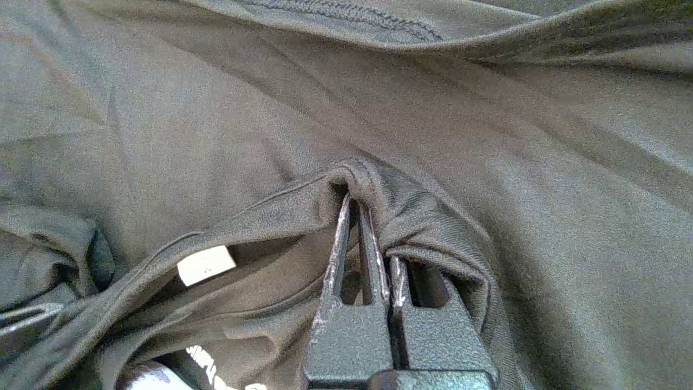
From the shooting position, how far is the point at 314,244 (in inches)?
5.32

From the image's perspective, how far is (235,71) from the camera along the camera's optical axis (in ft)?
0.523

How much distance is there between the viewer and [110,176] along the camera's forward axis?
166 mm

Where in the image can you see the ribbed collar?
[433, 216]

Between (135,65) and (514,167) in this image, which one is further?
(135,65)

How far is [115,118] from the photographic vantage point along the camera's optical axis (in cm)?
16.7

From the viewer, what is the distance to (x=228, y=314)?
13.8 centimetres

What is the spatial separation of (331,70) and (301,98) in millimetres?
17

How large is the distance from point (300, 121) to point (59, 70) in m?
0.134

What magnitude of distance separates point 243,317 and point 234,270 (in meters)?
0.019

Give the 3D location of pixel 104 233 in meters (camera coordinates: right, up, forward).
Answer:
(-0.117, -0.018, 0.166)

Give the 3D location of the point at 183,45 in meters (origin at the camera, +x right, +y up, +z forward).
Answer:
(-0.079, 0.072, 0.166)

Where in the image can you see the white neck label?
(206,264)

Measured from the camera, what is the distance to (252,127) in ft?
0.497

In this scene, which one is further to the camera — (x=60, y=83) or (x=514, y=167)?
(x=60, y=83)

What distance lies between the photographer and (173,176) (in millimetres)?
157

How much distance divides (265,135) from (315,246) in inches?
2.08

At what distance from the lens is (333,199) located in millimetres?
126
